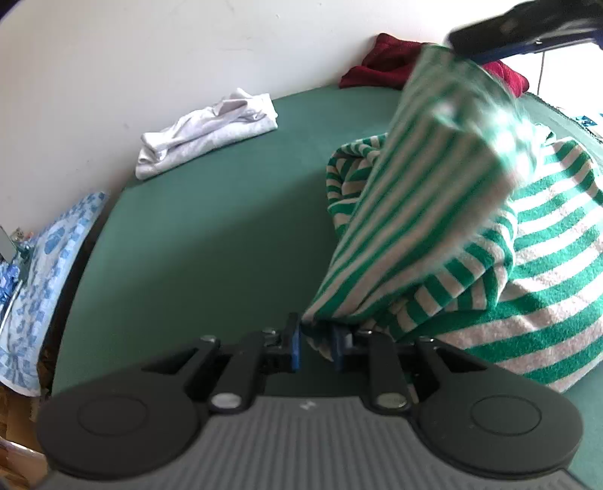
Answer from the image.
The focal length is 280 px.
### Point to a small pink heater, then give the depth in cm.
I'd need a view that shows the small pink heater, and this one doesn't.

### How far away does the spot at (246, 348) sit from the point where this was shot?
Looks like 8.8 cm.

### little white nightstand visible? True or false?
False.

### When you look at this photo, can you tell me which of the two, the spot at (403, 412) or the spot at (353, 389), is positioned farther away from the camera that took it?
The spot at (353, 389) is the farther one.

